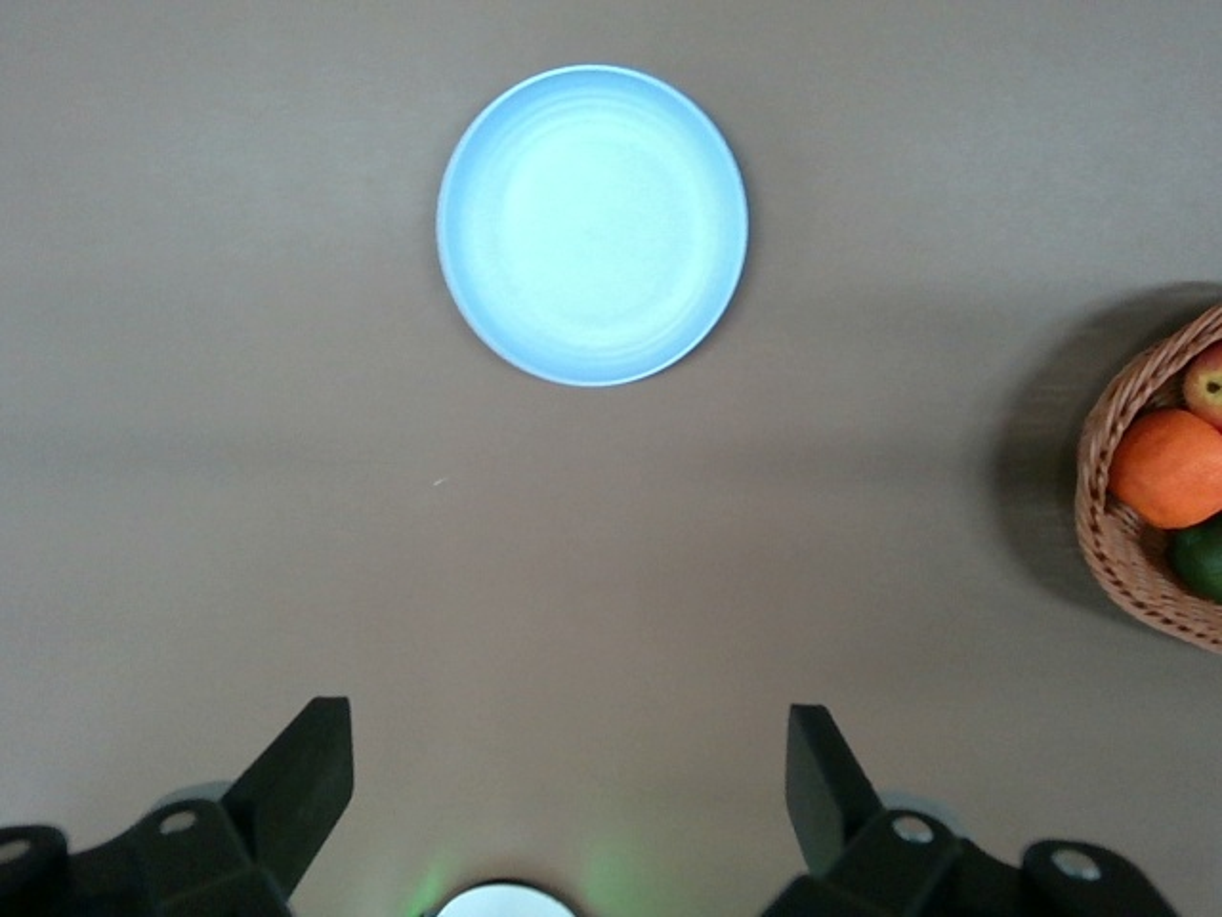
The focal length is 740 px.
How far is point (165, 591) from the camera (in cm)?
60.2
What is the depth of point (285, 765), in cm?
12.1
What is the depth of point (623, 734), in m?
0.625
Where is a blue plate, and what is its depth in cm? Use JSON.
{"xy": [592, 209], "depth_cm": 48.8}
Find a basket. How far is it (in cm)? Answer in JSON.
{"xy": [1127, 549], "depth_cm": 52.0}
